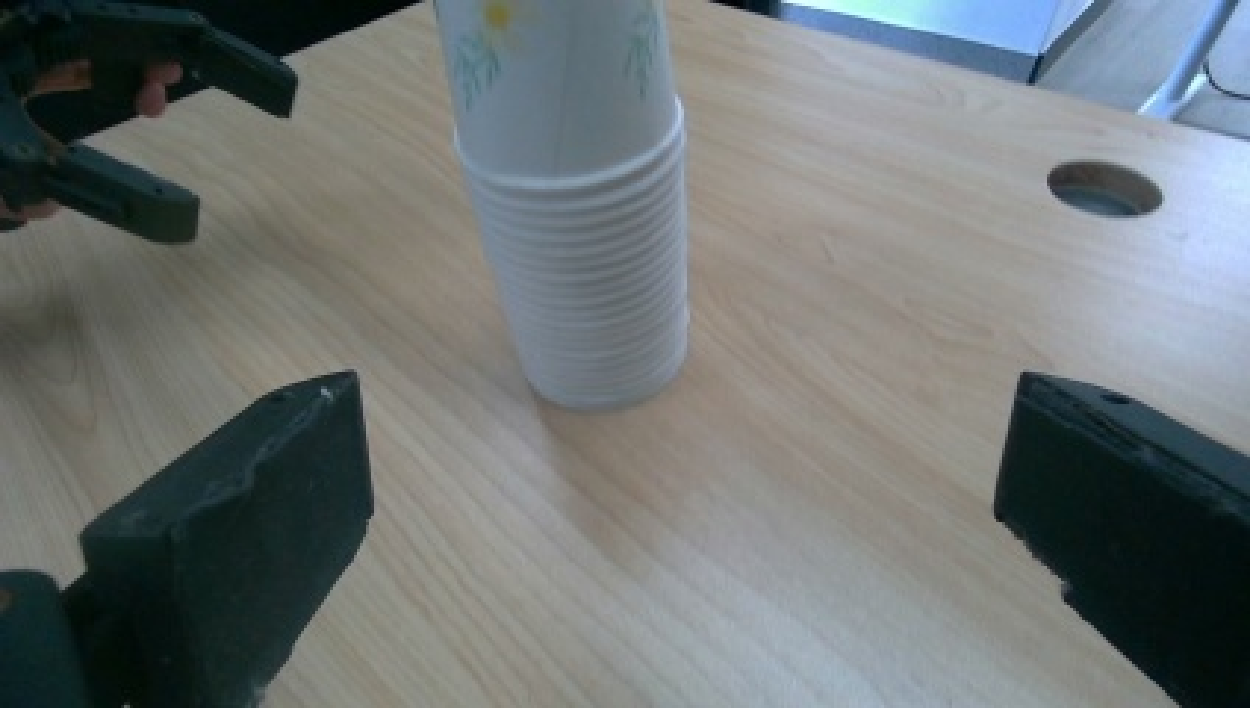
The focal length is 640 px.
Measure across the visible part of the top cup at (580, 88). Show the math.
Actual span ≈ 6.1 cm
Opposite edges: (452, 88), (673, 88)
Span in pixels = 673 − 452 = 221 px
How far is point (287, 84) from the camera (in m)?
0.295
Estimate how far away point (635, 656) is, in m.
0.193
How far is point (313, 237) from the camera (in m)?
0.351
